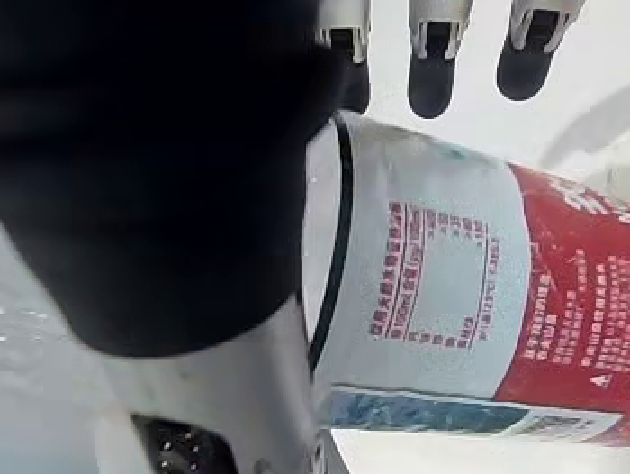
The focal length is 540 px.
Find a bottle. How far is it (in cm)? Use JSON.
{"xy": [490, 298], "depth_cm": 9.8}
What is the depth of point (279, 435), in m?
0.07
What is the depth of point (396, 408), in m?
0.10
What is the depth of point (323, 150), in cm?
9.4
